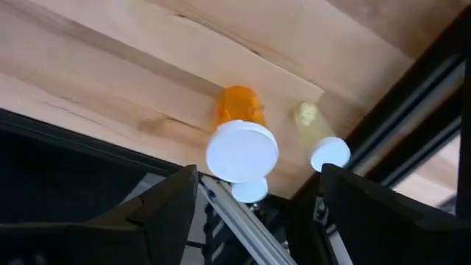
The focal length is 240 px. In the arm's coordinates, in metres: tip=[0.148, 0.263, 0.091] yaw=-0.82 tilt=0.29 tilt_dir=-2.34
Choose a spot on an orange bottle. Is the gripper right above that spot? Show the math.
Orange bottle: at (240, 121)
Going straight down, the gripper lands at: (258, 128)
Error right in the image ≈ -0.011 m
Error up in the image ≈ 0.002 m
Image right, in the arm's axes = (cos(yaw), sin(yaw)) = (cos(-0.82), sin(-0.82)) = (0.682, -0.731)
Image up, in the arm's axes = (-sin(yaw), cos(yaw)) = (0.731, 0.682)
Move = error right * image right + error up * image up = -0.011 * (0.682, -0.731) + 0.002 * (0.731, 0.682) = (-0.006, 0.009) m
Goal = tip + move = (0.148, 0.263) + (-0.006, 0.009) = (0.142, 0.272) m
Length of the move = sqrt((-0.006)^2 + 0.009^2) = 0.011 m
Lined up (within 0.02 m)? 0.011 < 0.02, so yes
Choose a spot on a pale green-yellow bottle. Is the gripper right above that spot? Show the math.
Pale green-yellow bottle: at (318, 136)
Going straight down, the gripper lands at: (258, 128)
Error right in the image ≈ 0.046 m
Error up in the image ≈ -0.024 m
Image right, in the arm's axes = (cos(yaw), sin(yaw)) = (cos(-0.82), sin(-0.82)) = (0.682, -0.731)
Image up, in the arm's axes = (-sin(yaw), cos(yaw)) = (0.731, 0.682)
Move = error right * image right + error up * image up = 0.046 * (0.682, -0.731) + (-0.024) * (0.731, 0.682) = (0.014, -0.050) m
Goal = tip + move = (0.148, 0.263) + (0.014, -0.050) = (0.162, 0.213) m
Length of the move = sqrt(0.014^2 + (-0.050)^2) = 0.052 m
Lined up (within 0.02 m)? 0.052 >= 0.02, so no
